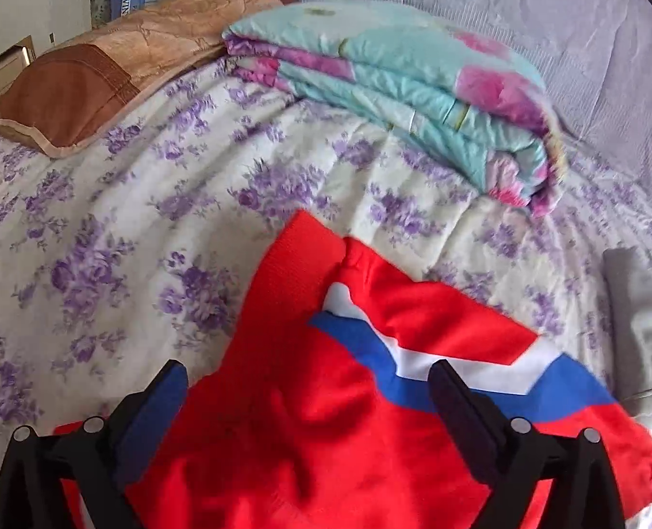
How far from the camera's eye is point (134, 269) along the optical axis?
15.7cm

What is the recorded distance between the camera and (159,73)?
267 millimetres

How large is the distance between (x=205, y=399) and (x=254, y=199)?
138mm

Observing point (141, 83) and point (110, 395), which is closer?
point (110, 395)

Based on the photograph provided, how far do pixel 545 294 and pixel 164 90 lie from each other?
0.443 metres

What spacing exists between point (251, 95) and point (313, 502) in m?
0.355

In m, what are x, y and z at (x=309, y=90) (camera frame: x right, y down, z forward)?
(-0.016, -0.201, 0.300)

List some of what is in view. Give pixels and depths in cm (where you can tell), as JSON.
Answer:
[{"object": "brown pillow", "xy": [68, 92]}, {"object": "purple-flowered bed", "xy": [94, 255], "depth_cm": 15.2}]

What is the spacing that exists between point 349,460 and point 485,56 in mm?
439

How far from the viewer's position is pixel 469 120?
0.812ft

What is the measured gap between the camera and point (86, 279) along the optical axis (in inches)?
5.66

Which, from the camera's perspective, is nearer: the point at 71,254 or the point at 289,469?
the point at 289,469

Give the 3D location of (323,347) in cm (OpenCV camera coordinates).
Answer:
(-0.1, 3.4, 11.9)

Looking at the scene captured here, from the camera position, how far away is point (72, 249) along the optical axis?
0.131m

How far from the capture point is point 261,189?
0.689ft

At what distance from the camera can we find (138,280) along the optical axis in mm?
154

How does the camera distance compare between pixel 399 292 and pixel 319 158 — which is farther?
pixel 319 158

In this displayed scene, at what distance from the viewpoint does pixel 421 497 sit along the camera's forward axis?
0.118 m
